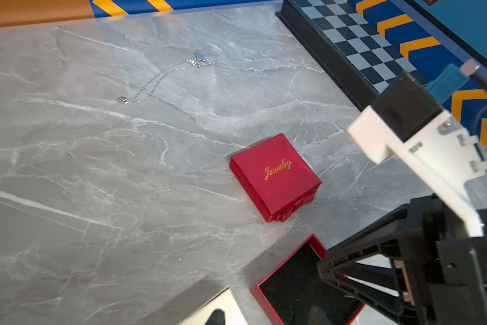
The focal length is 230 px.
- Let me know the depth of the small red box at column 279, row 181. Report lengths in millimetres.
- ~284mm.
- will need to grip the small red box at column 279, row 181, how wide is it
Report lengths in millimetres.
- ~85mm.
